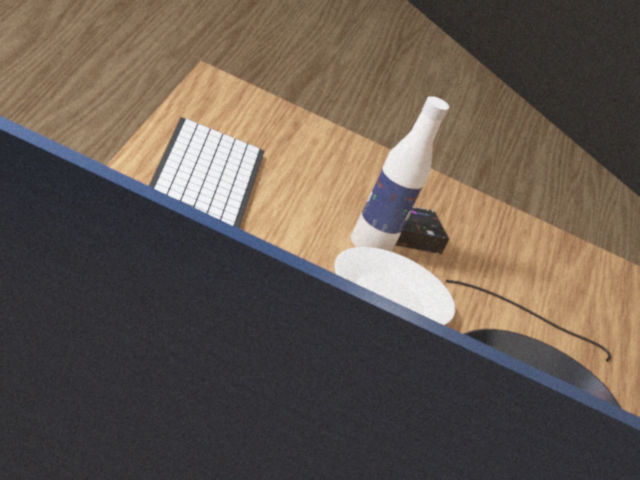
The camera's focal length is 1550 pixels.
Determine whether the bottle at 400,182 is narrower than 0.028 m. No
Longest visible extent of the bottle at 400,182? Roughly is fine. It's 0.2 m long.
